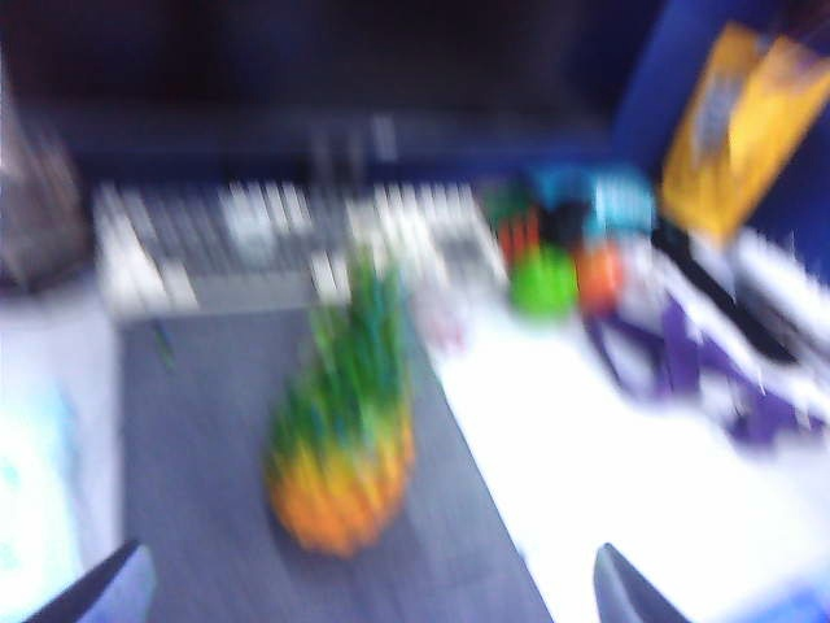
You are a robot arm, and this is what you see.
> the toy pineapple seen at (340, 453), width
85 mm.
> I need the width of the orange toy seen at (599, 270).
55 mm.
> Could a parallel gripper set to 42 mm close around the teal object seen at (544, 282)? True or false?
False.
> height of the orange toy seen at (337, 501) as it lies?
123 mm.
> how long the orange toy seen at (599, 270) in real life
82 mm.
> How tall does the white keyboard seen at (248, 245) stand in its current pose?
69 mm.
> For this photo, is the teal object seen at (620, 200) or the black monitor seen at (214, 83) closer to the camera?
The black monitor.
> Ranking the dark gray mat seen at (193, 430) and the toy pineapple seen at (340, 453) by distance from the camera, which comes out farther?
The dark gray mat.
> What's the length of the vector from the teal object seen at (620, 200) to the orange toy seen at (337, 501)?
636 mm.
